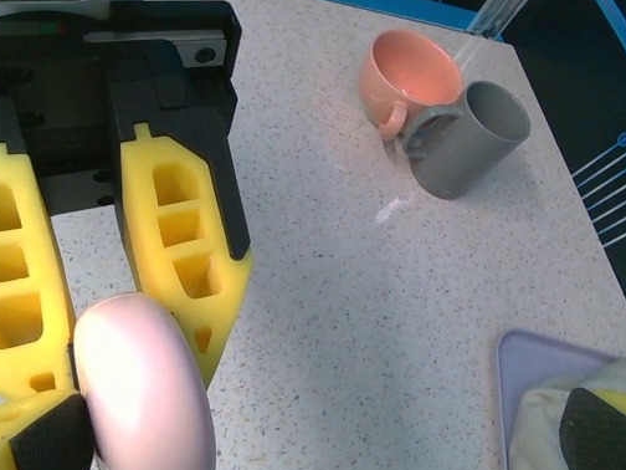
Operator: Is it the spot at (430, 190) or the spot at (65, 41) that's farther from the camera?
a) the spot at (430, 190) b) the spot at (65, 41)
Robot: a)
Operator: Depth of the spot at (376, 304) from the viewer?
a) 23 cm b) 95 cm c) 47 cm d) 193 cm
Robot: c)
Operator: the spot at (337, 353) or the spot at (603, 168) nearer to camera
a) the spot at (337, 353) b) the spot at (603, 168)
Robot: a)
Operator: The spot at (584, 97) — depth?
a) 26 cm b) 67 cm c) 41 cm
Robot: b)
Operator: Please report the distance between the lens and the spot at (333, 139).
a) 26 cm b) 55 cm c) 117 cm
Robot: b)
